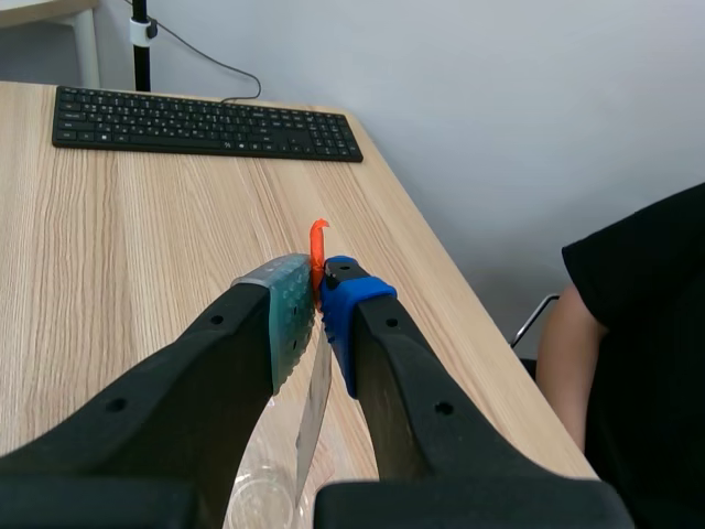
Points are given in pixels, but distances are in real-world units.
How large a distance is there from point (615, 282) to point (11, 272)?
694 millimetres

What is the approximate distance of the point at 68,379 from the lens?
34.3 centimetres

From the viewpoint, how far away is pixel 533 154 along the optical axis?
0.730 meters

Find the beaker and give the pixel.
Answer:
(259,501)

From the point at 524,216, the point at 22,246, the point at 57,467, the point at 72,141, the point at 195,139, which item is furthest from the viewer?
the point at 524,216

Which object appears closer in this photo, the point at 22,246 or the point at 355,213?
the point at 22,246

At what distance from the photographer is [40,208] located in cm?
44.4

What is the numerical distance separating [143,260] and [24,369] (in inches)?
5.58

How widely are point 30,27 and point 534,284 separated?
3.484 ft

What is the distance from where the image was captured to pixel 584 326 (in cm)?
61.9

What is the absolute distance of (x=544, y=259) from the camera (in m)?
0.845

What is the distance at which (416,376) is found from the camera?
2.89 inches

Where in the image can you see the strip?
(314, 413)

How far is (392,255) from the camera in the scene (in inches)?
22.14

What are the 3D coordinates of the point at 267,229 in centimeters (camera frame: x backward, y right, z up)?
(-52.3, -11.1, 3.9)

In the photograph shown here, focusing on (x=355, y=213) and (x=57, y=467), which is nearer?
(x=57, y=467)

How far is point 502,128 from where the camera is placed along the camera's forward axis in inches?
28.27

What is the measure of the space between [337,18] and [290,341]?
0.711m

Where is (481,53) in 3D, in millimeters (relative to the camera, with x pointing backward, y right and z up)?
(-660, 189, 322)
